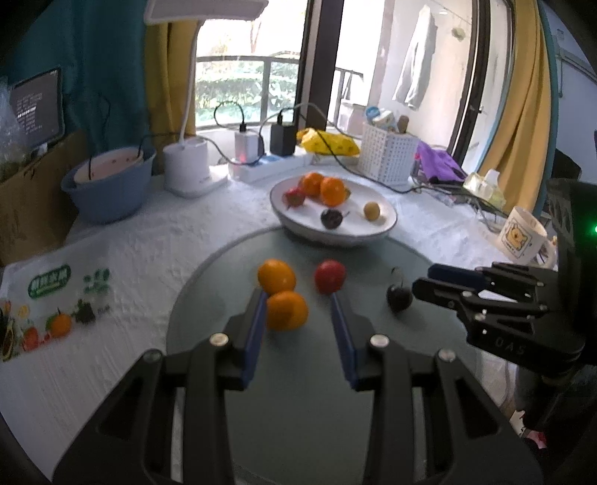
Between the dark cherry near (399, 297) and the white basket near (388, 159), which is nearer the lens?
dark cherry
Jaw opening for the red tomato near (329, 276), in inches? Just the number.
1.2
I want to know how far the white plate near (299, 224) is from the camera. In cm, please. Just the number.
24.7
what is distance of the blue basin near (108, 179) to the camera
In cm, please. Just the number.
20.2
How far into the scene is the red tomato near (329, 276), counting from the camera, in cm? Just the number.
20.6
